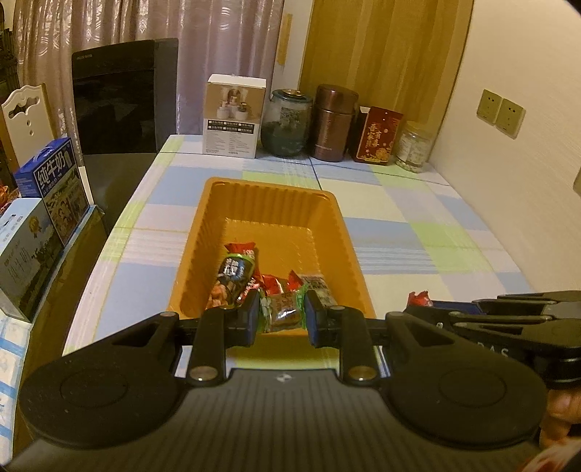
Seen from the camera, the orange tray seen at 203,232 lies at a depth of 34.7 centimeters.
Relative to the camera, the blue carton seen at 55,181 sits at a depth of 57.4 centimeters.
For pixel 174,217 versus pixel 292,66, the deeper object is pixel 292,66.
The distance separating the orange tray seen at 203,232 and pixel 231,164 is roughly 30.4 centimeters.
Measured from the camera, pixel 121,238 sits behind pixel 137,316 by 9.3 centimeters.
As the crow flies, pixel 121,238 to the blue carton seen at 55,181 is 48.1 centimeters.
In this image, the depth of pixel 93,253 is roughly 83.0 centimeters.
